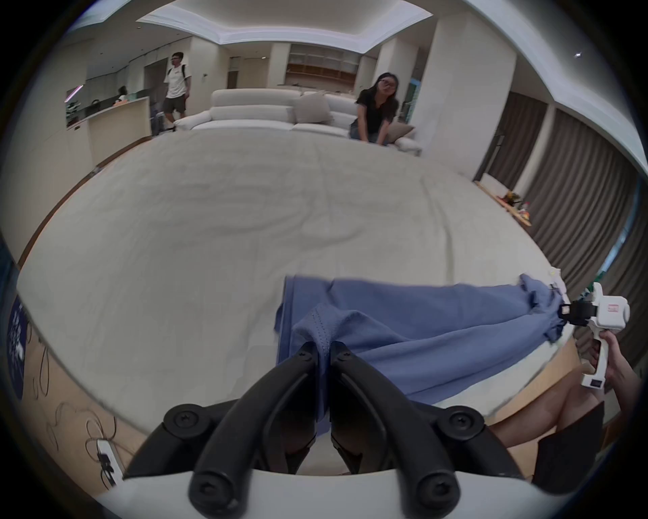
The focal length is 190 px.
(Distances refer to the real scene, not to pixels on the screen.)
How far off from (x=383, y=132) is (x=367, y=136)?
16.0 centimetres

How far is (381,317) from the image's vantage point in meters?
0.171

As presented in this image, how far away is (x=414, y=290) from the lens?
196 mm

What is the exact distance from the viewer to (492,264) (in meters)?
0.318

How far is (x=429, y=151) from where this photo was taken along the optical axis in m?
1.573

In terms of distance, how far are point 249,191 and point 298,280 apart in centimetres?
21.3

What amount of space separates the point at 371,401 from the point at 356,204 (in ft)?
1.051

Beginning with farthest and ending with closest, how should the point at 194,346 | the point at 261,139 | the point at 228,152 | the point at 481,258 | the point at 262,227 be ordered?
the point at 261,139
the point at 228,152
the point at 481,258
the point at 262,227
the point at 194,346

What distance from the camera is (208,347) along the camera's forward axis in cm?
13.8

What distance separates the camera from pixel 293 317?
162 mm

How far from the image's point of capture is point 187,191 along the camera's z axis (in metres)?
0.285

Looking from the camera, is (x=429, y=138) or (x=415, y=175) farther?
(x=429, y=138)

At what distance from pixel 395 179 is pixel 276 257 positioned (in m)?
0.445

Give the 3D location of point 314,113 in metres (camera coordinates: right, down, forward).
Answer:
(-0.116, -1.653, 1.746)

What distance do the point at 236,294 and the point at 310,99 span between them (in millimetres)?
2376

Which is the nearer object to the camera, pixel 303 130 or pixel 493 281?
pixel 493 281

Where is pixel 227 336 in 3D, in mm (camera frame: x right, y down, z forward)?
(-87, 68, 150)

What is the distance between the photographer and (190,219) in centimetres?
23.7

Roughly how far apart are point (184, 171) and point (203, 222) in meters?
0.245

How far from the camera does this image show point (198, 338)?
140mm

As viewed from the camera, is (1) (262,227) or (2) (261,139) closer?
(1) (262,227)

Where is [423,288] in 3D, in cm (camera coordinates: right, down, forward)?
(11.3, 3.2, 20.0)

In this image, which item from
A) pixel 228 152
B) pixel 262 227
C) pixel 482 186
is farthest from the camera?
pixel 482 186
